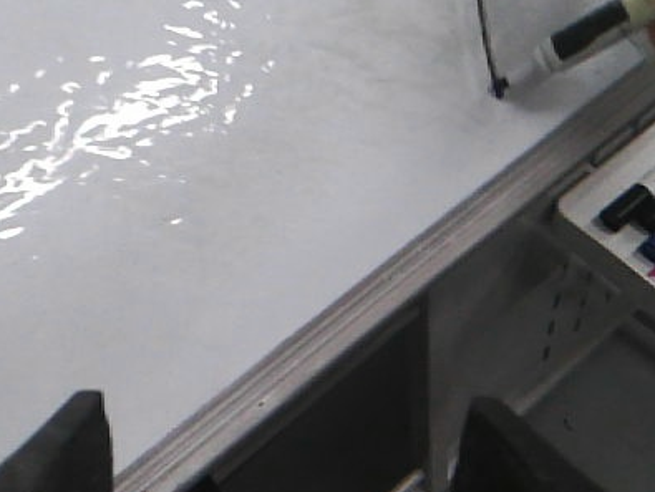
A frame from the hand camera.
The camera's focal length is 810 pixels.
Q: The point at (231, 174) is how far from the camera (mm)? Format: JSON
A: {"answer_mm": 283}
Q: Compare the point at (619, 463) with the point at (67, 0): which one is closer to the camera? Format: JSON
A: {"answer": "point at (67, 0)"}
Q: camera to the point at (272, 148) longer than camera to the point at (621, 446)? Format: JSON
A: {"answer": false}
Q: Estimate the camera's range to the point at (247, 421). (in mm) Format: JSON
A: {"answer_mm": 290}
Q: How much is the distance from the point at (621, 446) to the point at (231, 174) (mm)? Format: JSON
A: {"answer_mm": 964}
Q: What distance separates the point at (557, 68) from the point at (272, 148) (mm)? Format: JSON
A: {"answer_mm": 110}
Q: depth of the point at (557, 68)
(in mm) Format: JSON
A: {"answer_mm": 306}
